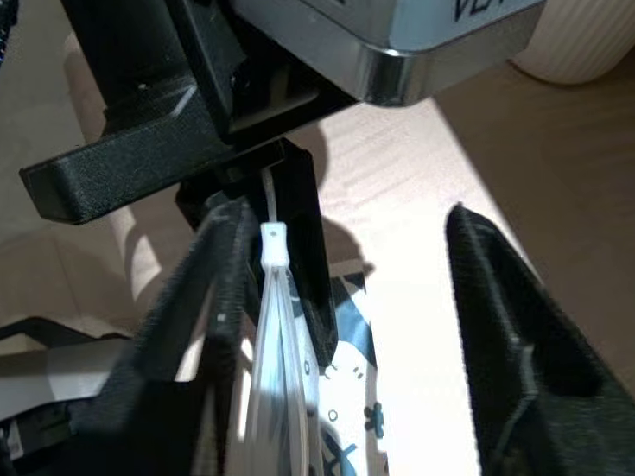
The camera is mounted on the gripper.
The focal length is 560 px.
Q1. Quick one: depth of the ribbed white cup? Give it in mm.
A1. 300

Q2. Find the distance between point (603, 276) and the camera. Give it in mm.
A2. 314

